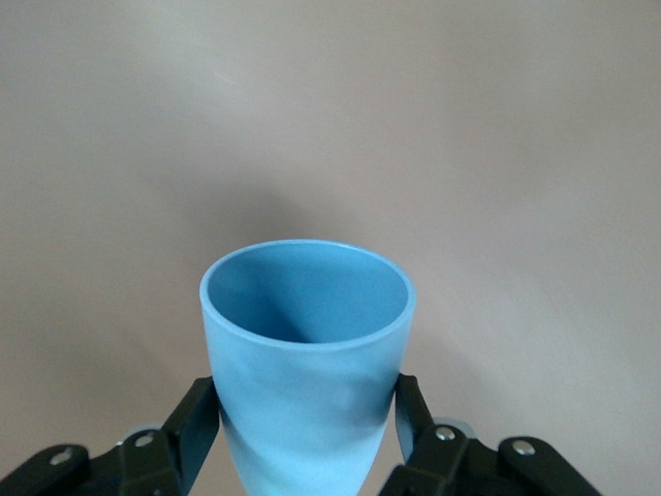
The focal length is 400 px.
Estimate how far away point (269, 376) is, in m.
0.124
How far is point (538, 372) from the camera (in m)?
0.302
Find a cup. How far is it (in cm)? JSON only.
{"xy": [308, 317], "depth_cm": 19.1}
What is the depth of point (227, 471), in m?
0.328
